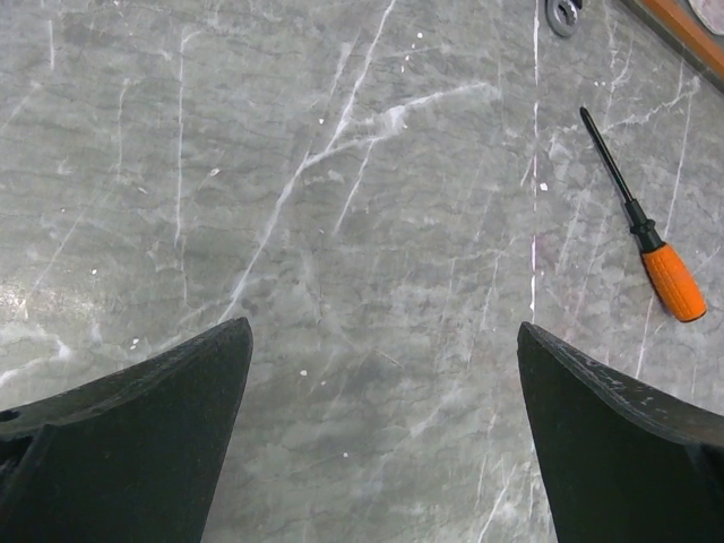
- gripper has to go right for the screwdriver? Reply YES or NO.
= YES
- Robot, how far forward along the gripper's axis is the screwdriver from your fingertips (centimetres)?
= 15.4
